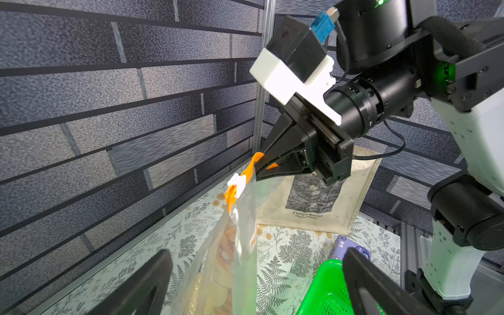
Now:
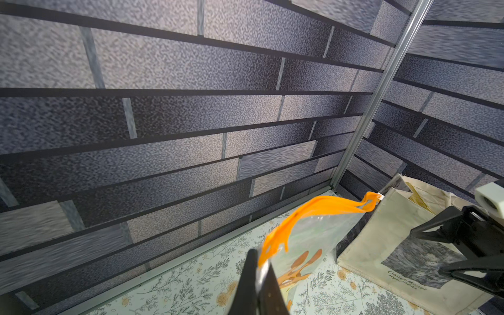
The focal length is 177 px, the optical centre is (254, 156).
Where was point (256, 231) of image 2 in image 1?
[170, 223]
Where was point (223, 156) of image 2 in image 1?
[77, 152]
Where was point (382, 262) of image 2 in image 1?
[285, 207]
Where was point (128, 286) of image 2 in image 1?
out of view
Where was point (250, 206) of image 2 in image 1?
[157, 199]
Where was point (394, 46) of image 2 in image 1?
[263, 7]
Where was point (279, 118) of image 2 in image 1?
[146, 95]
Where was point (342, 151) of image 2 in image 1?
[251, 120]
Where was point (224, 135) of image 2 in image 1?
[63, 126]
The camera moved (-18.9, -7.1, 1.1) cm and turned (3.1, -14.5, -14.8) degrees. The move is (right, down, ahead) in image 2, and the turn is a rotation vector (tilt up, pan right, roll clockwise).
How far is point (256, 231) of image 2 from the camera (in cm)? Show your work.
Match in image 1: (170, 223)
Lens distortion: small
Corrected for the turn = (170, 223) rotated by (-3.1, 14.5, 14.8) degrees = (205, 211)
Shift in x = 205 − 256 = -51 px
Pixels from centre = 205 − 254 = -49 px
Depth = (focal length × move right − pixels from centre × move ahead) ÷ shift = (177 × (-18.9) − (-49) × 1.1) ÷ (-51) = (-3345.3 − (-53.9)) ÷ (-51) = -3291.4 ÷ (-51) = 64.5 cm
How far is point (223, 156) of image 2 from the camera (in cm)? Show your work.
Match in image 1: (77, 152)
Lens distortion: small
Corrected for the turn = (77, 152) rotated by (-3.1, 14.5, 14.8) degrees = (154, 130)
Shift in x = 154 − 223 = -69 px
Pixels from centre = 154 − 254 = -100 px
Depth = (focal length × move right − pixels from centre × move ahead) ÷ shift = (177 × (-18.9) − (-100) × 1.1) ÷ (-69) = (-3345.3 − (-110)) ÷ (-69) = -3235.3 ÷ (-69) = 46.9 cm
